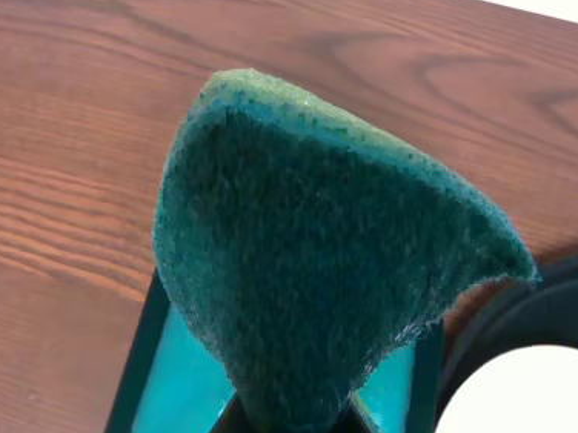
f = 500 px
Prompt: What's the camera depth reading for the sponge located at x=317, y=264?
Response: 75 mm

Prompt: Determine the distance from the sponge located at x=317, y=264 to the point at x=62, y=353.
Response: 309 mm

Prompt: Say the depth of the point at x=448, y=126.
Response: 421 mm

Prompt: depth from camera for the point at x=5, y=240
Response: 355 mm

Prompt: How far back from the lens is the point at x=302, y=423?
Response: 77 mm

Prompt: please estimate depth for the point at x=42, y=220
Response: 363 mm

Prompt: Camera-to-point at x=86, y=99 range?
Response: 405 mm

